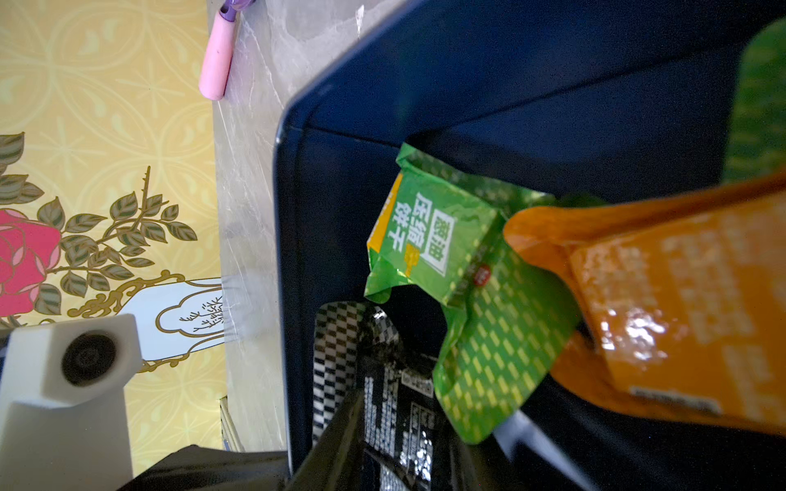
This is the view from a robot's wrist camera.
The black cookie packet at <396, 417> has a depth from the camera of 9 cm.
